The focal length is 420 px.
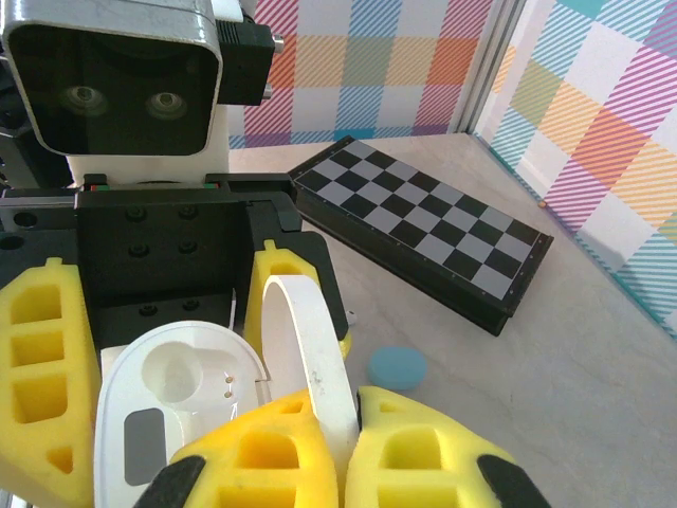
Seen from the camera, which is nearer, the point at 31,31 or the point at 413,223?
the point at 31,31

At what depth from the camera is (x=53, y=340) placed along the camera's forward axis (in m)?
0.101

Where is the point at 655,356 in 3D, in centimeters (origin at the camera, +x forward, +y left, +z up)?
(50.8, -39.7, -12.4)

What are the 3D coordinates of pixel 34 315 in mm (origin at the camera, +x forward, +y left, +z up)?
(106, 77, -16)

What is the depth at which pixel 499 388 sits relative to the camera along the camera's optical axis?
0.450 metres

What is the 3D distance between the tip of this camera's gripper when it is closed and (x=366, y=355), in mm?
376

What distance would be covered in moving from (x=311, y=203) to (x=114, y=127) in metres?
0.478

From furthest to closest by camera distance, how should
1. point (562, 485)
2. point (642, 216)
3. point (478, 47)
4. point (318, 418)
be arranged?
point (478, 47), point (642, 216), point (562, 485), point (318, 418)

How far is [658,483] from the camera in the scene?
1.315 ft

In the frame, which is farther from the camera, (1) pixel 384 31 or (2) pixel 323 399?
(1) pixel 384 31

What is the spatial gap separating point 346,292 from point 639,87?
1.589 ft

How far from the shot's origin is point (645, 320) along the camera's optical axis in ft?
1.804

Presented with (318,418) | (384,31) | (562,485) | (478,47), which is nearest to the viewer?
(318,418)

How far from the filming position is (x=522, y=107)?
0.751 meters

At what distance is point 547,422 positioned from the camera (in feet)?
1.409

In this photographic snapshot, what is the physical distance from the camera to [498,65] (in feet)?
2.582

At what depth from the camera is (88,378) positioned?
100 mm

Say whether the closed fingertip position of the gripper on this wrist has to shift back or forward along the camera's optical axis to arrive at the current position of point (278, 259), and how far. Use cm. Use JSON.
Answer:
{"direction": "forward", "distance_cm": 4.0}

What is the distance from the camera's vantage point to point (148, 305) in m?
0.151

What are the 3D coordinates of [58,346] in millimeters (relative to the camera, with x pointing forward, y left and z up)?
(102, 68, -23)

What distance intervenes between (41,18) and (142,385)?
0.076 metres

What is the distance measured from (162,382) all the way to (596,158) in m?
0.711

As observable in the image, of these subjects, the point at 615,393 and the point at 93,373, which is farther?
the point at 615,393

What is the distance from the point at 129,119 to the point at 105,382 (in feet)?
0.205

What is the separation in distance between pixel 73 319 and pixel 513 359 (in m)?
0.476

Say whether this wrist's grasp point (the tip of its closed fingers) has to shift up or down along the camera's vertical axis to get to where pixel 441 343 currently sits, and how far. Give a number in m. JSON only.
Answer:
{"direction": "down", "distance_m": 0.067}

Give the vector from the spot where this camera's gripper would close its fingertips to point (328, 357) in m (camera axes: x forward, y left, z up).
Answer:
(-0.013, 0.002, 0.016)
